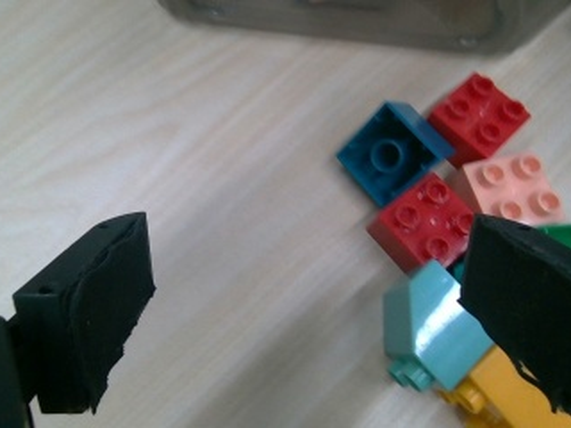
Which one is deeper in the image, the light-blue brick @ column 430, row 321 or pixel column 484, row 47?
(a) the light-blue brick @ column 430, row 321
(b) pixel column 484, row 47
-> b
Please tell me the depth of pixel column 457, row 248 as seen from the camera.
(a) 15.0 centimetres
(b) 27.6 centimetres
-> a
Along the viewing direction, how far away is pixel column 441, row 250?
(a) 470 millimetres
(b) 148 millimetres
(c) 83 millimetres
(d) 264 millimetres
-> b
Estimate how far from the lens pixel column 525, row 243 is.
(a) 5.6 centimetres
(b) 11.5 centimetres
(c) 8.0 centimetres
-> c
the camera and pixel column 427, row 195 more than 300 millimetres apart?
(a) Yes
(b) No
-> b
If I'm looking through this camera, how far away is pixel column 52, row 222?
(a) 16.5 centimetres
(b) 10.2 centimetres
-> a
